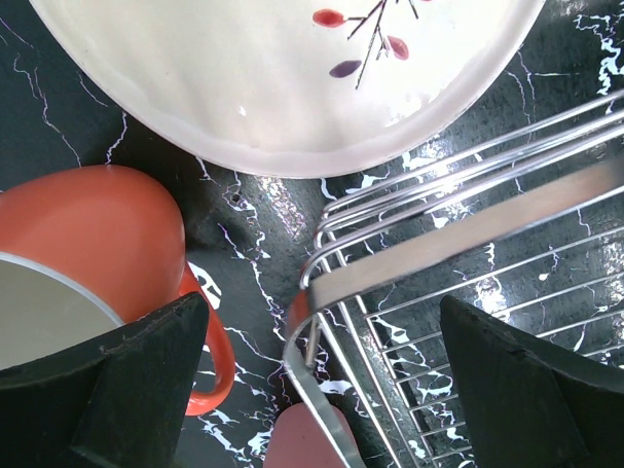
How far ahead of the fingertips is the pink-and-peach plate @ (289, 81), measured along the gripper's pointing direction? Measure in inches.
3 inches
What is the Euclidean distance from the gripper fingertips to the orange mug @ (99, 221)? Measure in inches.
3 inches
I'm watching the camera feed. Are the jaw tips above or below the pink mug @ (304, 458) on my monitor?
above
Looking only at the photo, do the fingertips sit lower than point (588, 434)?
nope
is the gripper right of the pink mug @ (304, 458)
yep
